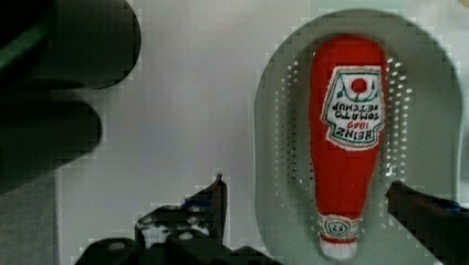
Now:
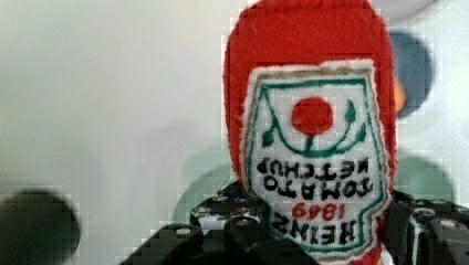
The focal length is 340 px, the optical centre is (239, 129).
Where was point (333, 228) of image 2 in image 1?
moved
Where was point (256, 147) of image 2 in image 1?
moved
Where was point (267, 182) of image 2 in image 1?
moved
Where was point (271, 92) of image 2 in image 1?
moved
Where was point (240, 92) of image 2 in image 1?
moved
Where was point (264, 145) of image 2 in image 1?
moved
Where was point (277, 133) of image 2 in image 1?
moved
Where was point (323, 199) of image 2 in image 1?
moved
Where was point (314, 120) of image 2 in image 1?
moved
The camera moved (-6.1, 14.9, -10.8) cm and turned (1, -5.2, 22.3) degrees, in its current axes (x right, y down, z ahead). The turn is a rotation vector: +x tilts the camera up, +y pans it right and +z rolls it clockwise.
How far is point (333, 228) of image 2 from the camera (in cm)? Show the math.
Match in image 1: it moved, so can't triangulate
Estimated depth ≈ 12.4 cm
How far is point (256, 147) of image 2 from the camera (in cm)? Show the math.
Match in image 1: it moved, so can't triangulate
Estimated depth ≈ 12.4 cm
